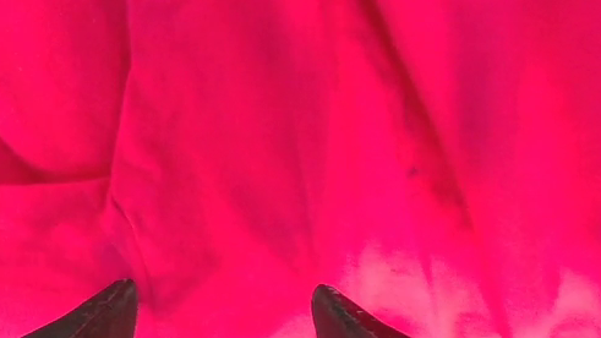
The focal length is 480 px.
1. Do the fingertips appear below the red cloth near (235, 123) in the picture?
Yes.
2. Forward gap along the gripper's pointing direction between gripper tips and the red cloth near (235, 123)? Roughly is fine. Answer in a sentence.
In the pointing direction, the distance still to close between the jaws and the red cloth near (235, 123) is 3 cm.
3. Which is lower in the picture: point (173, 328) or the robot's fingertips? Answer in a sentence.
In the picture, point (173, 328) appears lower than the robot's fingertips.
